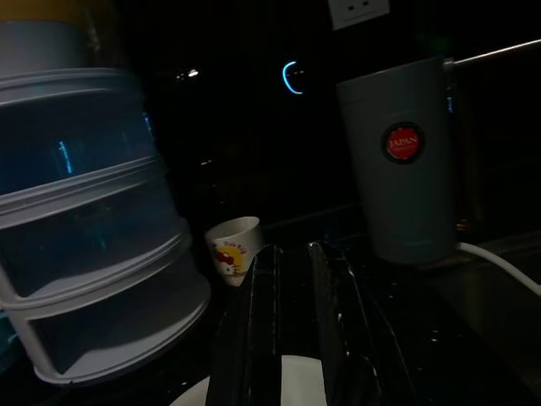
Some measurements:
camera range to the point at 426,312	349 millimetres
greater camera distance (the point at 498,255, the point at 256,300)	The point at 498,255
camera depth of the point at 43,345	369 millimetres
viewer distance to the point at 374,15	476 millimetres
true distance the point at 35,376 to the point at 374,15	648 millimetres
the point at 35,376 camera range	419 millimetres
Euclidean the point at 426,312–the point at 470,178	217 millimetres
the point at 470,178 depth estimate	463 millimetres
